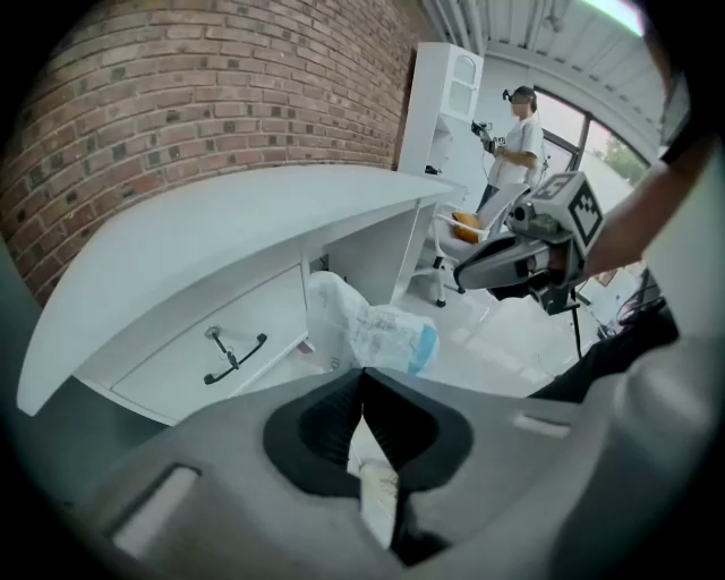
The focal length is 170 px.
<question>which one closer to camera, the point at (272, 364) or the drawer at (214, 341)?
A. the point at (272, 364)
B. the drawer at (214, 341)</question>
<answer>B.</answer>
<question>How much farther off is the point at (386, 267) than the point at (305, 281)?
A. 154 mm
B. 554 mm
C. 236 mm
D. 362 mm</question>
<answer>B.</answer>
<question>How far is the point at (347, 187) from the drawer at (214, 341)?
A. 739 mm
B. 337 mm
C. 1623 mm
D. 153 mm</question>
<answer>B.</answer>
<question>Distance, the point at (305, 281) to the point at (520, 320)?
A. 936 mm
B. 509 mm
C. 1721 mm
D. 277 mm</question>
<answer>C.</answer>
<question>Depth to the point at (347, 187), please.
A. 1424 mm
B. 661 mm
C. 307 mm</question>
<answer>C.</answer>
